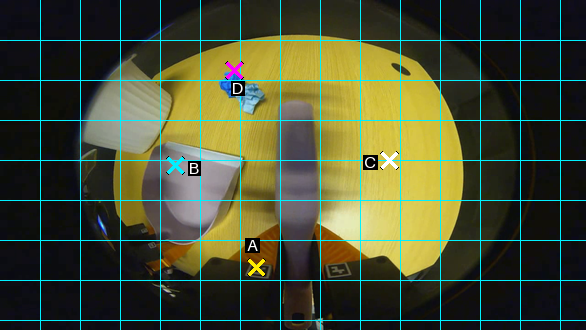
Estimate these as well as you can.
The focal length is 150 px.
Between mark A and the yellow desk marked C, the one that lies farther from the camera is the yellow desk marked C.
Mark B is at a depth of 8.3 inches.
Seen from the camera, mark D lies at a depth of 9.4 inches.
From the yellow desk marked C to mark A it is 8.5 inches.
